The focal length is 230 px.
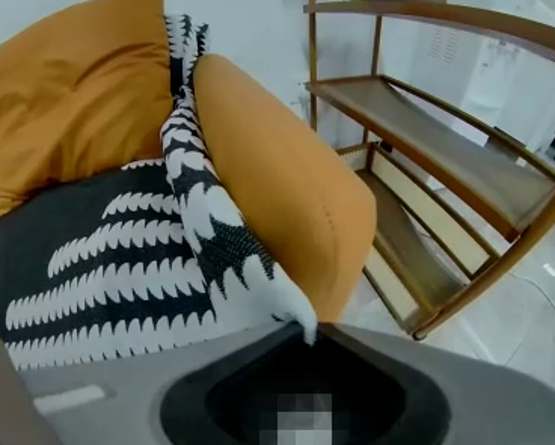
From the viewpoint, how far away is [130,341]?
8.72 inches

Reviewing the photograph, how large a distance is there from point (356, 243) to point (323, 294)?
0.127ft

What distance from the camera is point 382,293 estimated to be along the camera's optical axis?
593 mm

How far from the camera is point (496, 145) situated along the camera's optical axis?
366mm

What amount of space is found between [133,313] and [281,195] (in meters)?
0.228

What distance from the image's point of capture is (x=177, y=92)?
18.03 inches

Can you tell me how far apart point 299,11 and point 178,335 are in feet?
2.657

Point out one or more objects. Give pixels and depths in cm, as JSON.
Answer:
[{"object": "blanket", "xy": [121, 254], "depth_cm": 26.0}]

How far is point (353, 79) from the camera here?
62.0 centimetres

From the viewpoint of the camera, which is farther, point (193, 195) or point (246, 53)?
point (246, 53)

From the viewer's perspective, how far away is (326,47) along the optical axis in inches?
24.47

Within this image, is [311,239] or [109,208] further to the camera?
[109,208]

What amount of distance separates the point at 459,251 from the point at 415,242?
0.159 meters

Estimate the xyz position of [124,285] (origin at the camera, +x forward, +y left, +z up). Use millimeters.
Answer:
(242, 178, -73)

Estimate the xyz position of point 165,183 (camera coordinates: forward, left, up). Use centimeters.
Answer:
(36.4, 18.7, 6.3)

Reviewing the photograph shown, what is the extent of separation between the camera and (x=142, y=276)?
253 millimetres

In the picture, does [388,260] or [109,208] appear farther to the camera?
[388,260]

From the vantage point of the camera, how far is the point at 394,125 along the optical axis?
1.363ft
